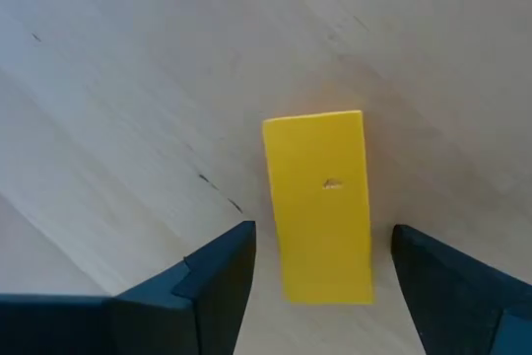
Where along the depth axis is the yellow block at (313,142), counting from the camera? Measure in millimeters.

90 millimeters

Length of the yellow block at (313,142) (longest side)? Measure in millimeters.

59 millimeters

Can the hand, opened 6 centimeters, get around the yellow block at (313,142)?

Yes

